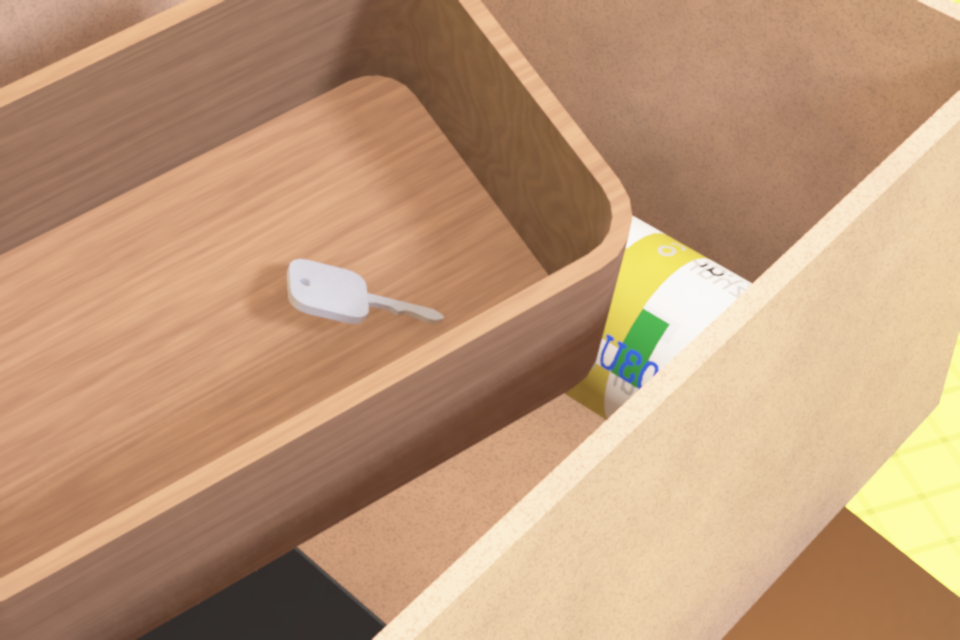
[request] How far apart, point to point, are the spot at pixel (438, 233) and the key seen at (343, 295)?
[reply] approx. 45 mm
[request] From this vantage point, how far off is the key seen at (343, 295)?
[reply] approx. 639 mm
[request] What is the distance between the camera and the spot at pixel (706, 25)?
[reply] approx. 722 mm
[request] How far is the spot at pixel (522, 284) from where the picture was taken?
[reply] approx. 660 mm
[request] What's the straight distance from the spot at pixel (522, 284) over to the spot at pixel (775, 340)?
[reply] approx. 108 mm
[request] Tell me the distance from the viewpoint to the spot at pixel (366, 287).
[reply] approx. 656 mm
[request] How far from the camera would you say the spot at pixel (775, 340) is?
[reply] approx. 579 mm
